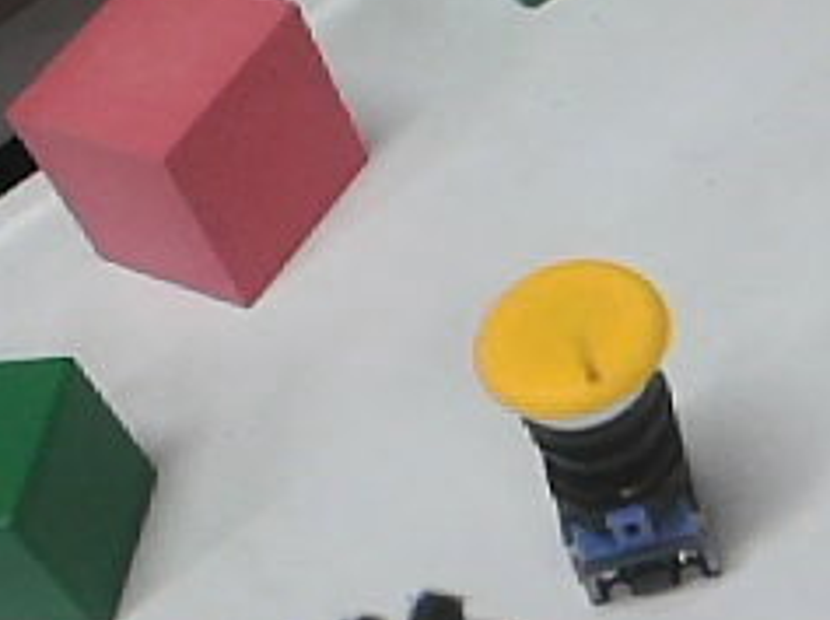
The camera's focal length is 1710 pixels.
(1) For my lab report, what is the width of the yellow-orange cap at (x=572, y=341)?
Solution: Approx. 3.5 cm
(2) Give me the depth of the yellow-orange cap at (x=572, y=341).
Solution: Approx. 32.1 cm
